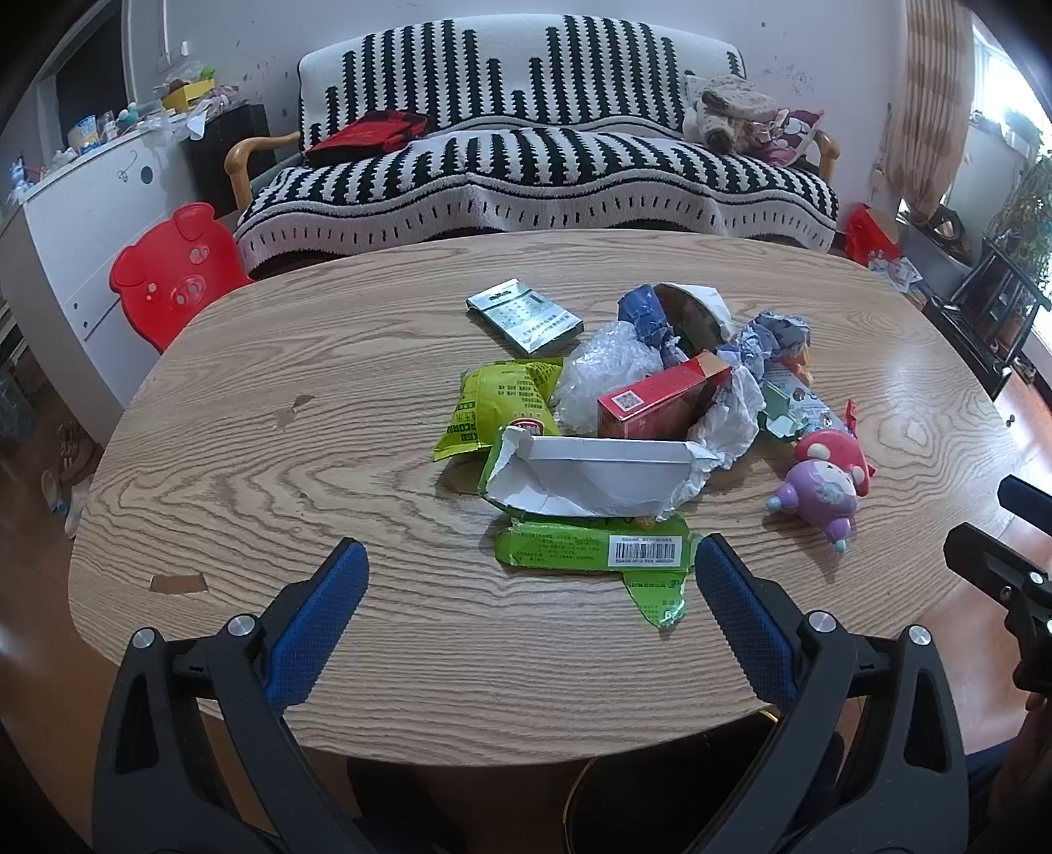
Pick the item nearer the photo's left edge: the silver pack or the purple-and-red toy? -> the silver pack
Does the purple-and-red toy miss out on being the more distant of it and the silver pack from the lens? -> yes
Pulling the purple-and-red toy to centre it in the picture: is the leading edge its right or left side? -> left
